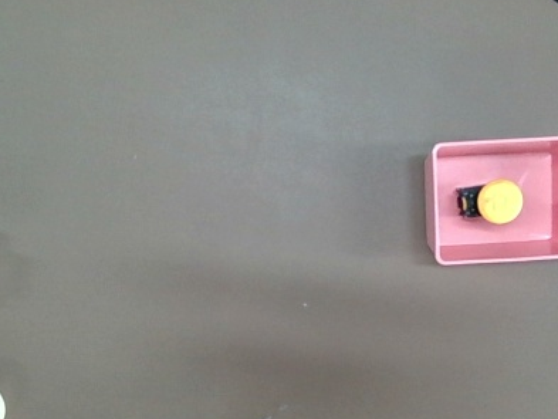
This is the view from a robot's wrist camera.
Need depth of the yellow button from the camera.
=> 19 inches.
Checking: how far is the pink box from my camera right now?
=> 22 inches.
